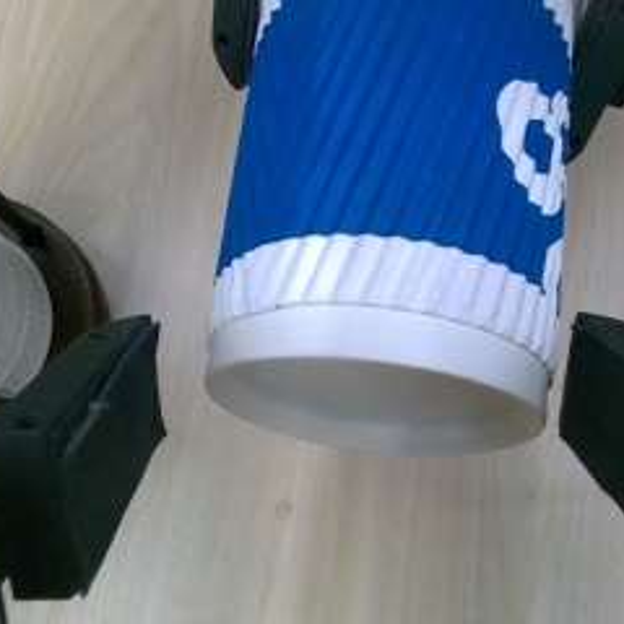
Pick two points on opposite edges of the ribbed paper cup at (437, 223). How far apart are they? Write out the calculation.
Real size: about 5.3 cm
Edge pixels: (229, 211), (562, 231)
Size in pixels = sqrt((562 - 229)^2 + (231 - 211)^2) = 334 px
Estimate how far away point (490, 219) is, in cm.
8.0
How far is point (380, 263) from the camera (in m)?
0.076
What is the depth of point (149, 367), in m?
0.094
